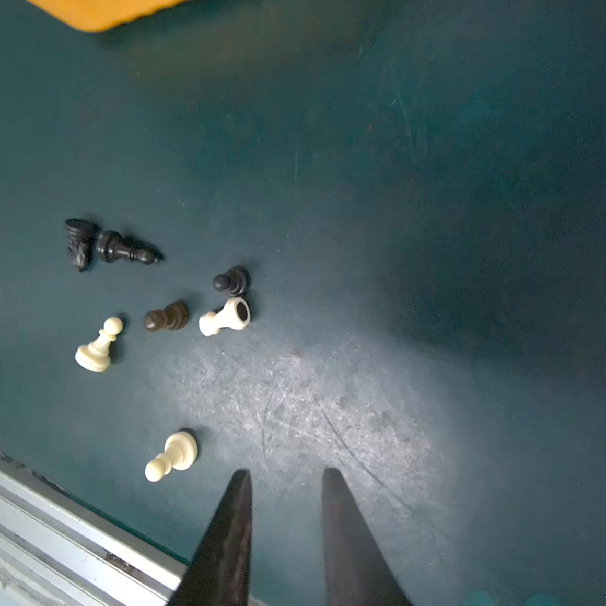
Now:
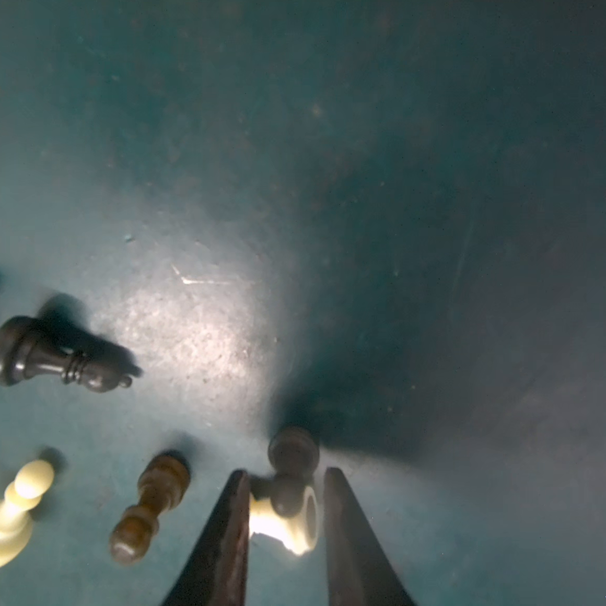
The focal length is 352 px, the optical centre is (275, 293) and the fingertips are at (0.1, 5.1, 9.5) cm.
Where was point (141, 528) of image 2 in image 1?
[159, 317]
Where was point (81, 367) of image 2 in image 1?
[137, 251]
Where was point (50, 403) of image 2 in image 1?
[127, 288]
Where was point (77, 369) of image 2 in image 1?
[135, 252]
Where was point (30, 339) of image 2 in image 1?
[114, 238]
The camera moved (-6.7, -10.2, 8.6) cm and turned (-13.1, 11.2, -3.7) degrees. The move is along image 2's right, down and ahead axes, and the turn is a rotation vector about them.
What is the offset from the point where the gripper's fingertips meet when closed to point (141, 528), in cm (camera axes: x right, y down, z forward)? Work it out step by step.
In image 1: (159, 317)
Lens distortion: small
Corrected for the turn = (159, 317) rotated by (13.1, -11.2, 3.7) degrees = (75, 223)
Shift in y = 223 - 528 = -305 px
Pixels from centre = 223 - 293 = -70 px
Depth = (focal length * move down - pixels from centre * move ahead) / shift = (352 * (-10.2) - (-70) * 8.6) / (-305) = (-3590.4 - (-602)) / (-305) = -2988.4 / (-305) = 9.8 cm
Right of the camera ≈ -3.7 cm
Down from the camera ≈ 6.1 cm
From the fingertips = (right, down, depth) - fingertips = (-3.7, 6.1, 9.8) - (0.1, 5.1, 9.5) = (-3.8, 1.0, 0.3) cm
Would closing now pinch that exact spot? maybe
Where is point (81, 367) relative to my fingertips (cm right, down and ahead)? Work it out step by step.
In image 1: (137, 251)
Lens distortion: small
Corrected for the turn = (137, 251) rotated by (13.1, -11.2, 3.7) degrees = (44, 143)
Shift in y = 143 - 367 = -224 px
Pixels from centre = 143 - 293 = -150 px
Depth = (focal length * move down - pixels from centre * move ahead) / shift = (352 * (-10.2) - (-150) * 8.6) / (-224) = (-3590.4 - (-1290)) / (-224) = -2300.4 / (-224) = 10.3 cm
Right of the camera ≈ -5.7 cm
Down from the camera ≈ 2.0 cm
From the fingertips = (right, down, depth) - fingertips = (-5.7, 2.0, 10.3) - (0.1, 5.1, 9.5) = (-5.8, -3.1, 0.8) cm
Would closing now pinch that exact spot? no
